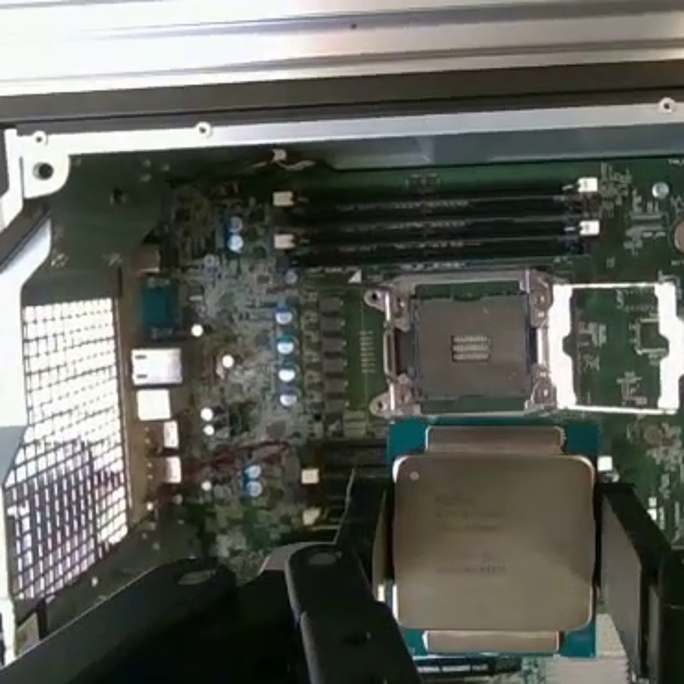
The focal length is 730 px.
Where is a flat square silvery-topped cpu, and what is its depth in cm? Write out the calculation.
Position in the image: (493, 550)
Edges: (492, 631), (495, 454)
Size in pixels = √((495 - 492)² + (631 - 454)²) = 177 px
True size ≈ 3.8 cm
Distance from the camera = focal length · true size / size in pixels = 730 · 3.8 / 177 = 15.7 cm
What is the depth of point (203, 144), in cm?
21.9
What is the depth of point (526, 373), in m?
0.37
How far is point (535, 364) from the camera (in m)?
0.36
